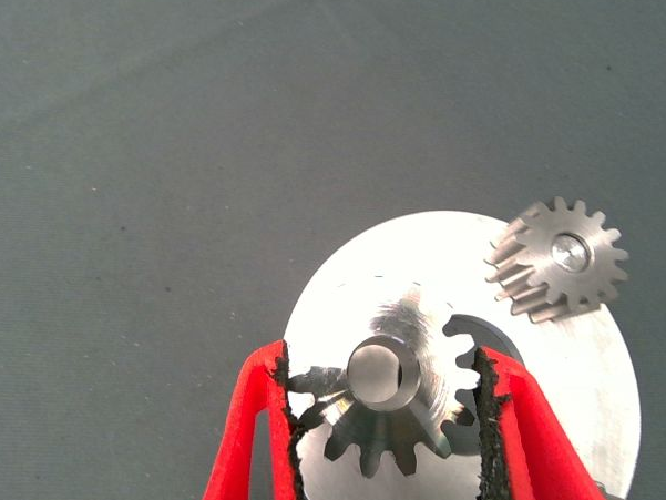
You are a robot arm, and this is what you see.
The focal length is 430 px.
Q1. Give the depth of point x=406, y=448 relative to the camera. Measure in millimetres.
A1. 85

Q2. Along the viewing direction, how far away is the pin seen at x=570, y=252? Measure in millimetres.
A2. 144

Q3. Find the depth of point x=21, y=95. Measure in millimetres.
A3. 188

